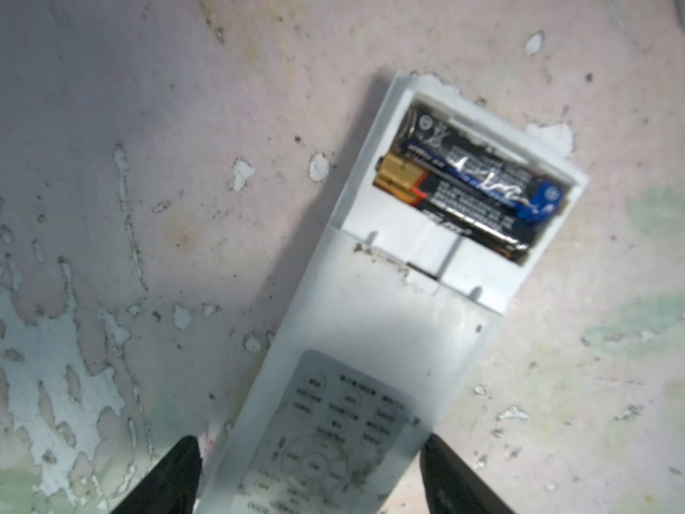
**Should the hand be moved left or right to match up with the small white remote near (373, 334)?**
right

